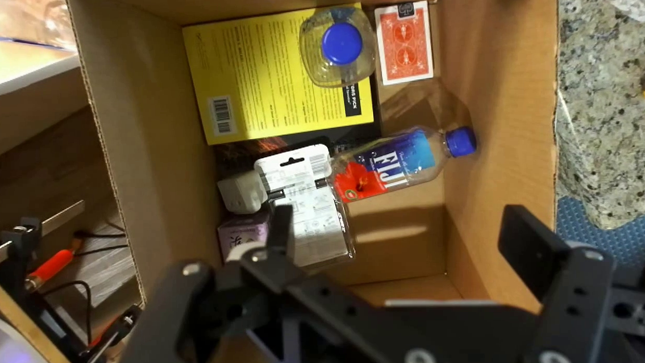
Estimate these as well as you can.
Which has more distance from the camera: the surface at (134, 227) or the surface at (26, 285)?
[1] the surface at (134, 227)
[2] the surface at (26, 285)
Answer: [2]
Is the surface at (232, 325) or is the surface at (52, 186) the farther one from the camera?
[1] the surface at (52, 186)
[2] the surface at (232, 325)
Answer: [1]
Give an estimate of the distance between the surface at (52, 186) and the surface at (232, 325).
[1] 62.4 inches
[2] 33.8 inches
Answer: [1]
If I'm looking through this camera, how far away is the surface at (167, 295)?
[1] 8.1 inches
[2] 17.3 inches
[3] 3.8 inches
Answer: [3]
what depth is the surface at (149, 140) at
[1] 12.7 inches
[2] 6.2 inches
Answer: [1]
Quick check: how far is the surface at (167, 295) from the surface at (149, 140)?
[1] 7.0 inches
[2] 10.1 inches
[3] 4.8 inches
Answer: [2]
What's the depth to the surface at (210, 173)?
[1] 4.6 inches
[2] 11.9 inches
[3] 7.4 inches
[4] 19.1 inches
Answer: [4]
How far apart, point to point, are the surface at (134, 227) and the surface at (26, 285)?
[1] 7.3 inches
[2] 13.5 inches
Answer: [2]
